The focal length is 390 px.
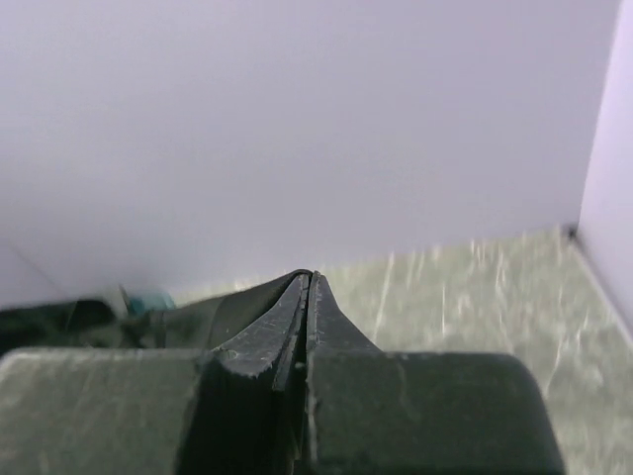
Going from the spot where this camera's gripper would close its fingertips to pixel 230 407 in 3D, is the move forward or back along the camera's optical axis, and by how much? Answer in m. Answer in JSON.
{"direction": "back", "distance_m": 0.106}

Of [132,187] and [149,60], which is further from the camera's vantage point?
[132,187]

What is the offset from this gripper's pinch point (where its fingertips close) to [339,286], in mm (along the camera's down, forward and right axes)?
(86, 658, 36)

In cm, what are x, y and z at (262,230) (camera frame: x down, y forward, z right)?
(-1.2, 79.8, -12.7)

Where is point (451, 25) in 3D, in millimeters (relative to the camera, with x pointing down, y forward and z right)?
(-285, 521, 171)

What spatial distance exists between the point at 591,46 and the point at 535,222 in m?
0.327

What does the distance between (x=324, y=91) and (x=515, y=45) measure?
275mm

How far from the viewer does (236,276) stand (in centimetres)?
90.2

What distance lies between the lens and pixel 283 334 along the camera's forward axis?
8.8 cm

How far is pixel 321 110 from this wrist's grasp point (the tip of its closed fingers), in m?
0.512

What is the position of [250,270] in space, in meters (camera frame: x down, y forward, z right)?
(0.079, 0.885, -0.168)

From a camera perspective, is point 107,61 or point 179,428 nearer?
point 179,428

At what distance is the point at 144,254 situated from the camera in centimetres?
86.5

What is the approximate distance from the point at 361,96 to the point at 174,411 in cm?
61.2

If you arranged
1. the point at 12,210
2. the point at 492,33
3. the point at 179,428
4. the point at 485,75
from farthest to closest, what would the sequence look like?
the point at 12,210 > the point at 485,75 > the point at 492,33 > the point at 179,428

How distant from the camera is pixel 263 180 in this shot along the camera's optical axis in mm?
711

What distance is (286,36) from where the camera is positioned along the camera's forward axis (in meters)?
0.538

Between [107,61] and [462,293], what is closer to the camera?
[107,61]

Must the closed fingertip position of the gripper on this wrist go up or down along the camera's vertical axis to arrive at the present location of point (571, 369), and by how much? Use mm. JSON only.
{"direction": "down", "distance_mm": 178}

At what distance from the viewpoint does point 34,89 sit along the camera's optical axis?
604 mm

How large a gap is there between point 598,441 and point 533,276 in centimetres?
27.7

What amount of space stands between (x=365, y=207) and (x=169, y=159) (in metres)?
0.367

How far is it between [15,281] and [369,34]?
915 mm

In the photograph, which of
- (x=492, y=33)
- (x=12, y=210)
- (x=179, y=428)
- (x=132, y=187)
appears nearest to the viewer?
(x=179, y=428)

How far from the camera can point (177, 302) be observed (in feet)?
3.008

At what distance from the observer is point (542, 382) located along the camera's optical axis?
565 millimetres

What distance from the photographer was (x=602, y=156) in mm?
610
